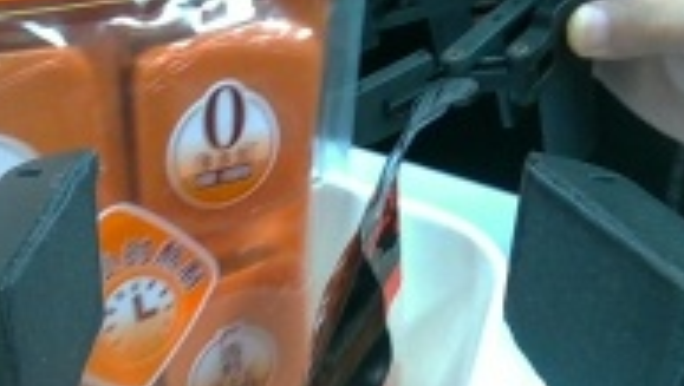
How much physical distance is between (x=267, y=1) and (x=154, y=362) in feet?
0.37

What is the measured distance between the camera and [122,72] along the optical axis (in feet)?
0.64

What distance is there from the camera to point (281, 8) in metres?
0.22

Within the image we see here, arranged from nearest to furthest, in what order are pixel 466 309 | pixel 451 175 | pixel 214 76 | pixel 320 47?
1. pixel 214 76
2. pixel 320 47
3. pixel 466 309
4. pixel 451 175

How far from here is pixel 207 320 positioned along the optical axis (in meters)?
0.24

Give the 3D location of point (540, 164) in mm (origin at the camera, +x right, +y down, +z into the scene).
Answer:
(26, -4, 108)

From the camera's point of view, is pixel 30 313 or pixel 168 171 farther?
pixel 168 171

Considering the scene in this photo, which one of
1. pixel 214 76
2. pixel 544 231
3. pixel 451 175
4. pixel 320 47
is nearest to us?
pixel 544 231

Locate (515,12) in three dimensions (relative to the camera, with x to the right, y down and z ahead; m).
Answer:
(0.064, -0.067, 0.301)

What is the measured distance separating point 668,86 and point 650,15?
2.36 inches

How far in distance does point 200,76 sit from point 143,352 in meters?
0.09

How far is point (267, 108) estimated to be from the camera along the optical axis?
22.4 centimetres

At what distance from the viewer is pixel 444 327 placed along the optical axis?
0.887 ft

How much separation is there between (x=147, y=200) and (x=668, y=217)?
148 mm

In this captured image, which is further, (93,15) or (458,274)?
(458,274)

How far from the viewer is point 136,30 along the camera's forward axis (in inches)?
7.65

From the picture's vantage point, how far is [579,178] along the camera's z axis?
105 mm

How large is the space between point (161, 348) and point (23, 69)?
9.5 cm

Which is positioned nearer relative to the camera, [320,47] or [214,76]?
[214,76]

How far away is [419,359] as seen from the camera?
0.911ft

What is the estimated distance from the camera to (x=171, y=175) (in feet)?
0.70

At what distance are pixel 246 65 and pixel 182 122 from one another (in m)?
0.02

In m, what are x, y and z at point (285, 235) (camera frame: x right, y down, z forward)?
(-0.019, 0.014, 0.252)
